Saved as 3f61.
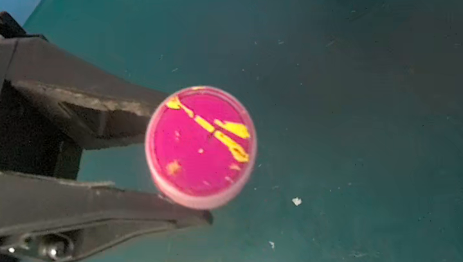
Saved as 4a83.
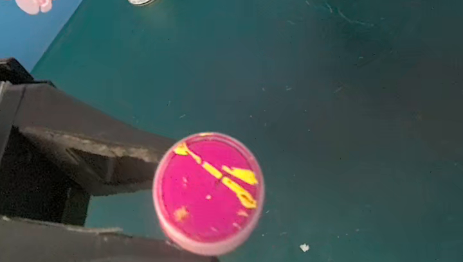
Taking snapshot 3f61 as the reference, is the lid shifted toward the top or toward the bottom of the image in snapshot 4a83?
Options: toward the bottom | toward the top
toward the bottom
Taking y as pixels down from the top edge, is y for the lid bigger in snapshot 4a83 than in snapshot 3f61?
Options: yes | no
yes
